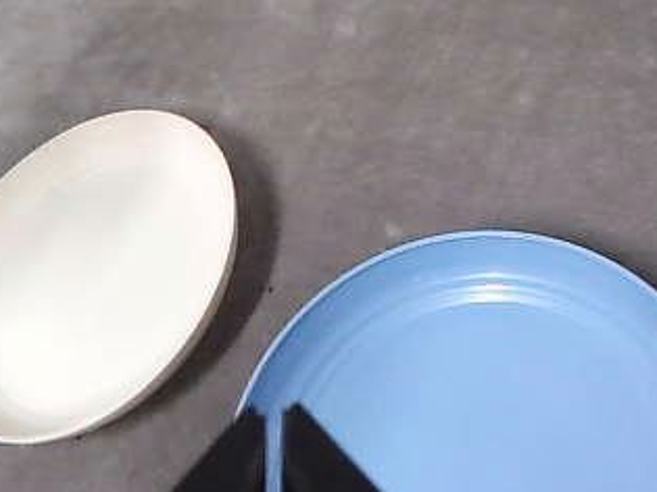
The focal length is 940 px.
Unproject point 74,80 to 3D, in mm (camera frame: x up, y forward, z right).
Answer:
(113, 626, -173)

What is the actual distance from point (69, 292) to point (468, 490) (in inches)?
10.03

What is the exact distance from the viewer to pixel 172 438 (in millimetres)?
449

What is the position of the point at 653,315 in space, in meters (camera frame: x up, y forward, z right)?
(-0.026, 0.362, 0.121)

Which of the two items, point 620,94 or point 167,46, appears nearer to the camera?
point 620,94

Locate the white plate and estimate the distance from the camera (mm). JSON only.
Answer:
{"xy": [86, 276], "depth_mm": 521}

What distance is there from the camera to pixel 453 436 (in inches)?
15.24

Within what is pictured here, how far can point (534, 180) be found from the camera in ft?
1.438

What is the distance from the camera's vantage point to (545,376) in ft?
1.262

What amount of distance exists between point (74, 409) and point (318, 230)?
152 mm

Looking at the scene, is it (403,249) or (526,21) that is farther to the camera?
(526,21)

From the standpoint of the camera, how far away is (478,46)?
491mm

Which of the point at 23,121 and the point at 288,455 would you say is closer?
the point at 288,455

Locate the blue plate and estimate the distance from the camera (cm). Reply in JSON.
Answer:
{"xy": [514, 445], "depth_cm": 37.7}

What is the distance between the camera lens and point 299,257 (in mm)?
472

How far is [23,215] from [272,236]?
171 millimetres

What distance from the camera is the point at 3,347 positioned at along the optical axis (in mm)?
518

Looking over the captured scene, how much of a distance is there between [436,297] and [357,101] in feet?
0.464

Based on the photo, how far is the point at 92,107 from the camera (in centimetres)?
60.4
